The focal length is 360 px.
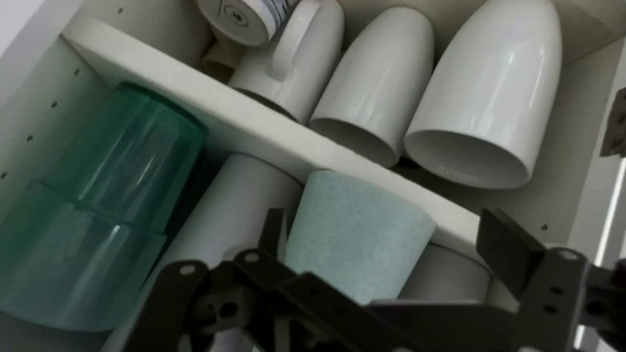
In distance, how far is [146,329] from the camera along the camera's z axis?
0.09 meters

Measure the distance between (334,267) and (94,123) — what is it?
17.3 cm

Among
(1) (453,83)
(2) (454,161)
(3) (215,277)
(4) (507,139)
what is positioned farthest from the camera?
(2) (454,161)

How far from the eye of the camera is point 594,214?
0.23m

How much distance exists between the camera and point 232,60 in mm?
415

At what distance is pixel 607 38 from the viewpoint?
0.30 metres

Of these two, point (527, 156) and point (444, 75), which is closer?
point (527, 156)

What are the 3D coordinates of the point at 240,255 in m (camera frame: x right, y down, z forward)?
(-0.024, 0.025, 0.116)

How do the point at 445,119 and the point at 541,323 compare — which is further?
the point at 445,119

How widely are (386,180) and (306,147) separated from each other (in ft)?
0.17

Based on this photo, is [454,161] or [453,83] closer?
[453,83]

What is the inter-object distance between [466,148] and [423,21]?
5.47 inches

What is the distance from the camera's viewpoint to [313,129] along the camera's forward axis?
361mm

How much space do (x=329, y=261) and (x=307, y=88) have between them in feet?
0.67

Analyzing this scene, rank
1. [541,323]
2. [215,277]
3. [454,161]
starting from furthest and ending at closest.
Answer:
[454,161], [215,277], [541,323]

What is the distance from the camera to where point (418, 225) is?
216mm

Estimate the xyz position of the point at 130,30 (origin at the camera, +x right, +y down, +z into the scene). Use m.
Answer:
(-0.136, -0.109, 0.263)

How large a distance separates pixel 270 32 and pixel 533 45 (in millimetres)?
204

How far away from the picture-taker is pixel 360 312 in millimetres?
84

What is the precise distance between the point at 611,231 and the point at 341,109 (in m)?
0.21

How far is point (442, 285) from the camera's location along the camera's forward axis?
0.26 m

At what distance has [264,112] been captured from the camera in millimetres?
214

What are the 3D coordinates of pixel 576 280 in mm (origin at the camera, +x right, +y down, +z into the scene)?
(71, 28, 98)
